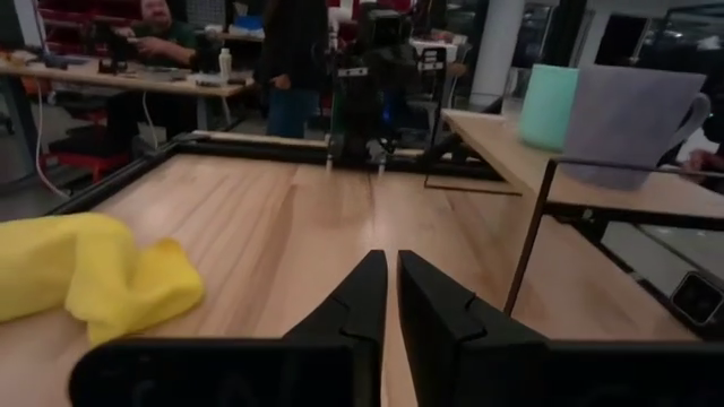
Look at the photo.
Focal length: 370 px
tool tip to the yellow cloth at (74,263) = 345 mm
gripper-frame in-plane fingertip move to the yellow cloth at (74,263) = left: 270 mm, down: 102 mm
